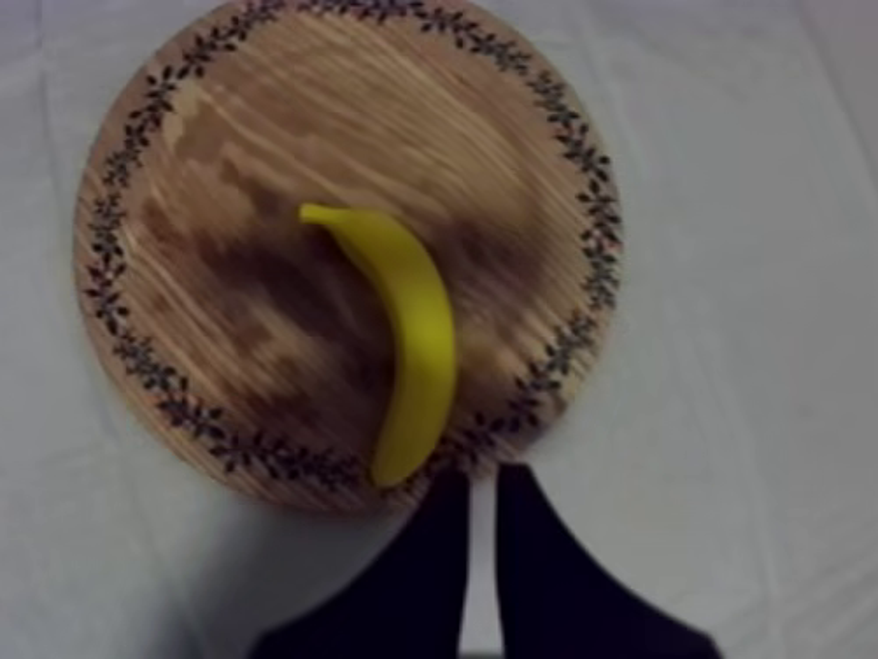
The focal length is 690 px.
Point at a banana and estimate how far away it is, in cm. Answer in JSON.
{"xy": [382, 246], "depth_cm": 32.6}
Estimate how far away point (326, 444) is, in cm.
33.1
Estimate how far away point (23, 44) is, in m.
0.304
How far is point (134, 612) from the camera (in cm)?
29.9
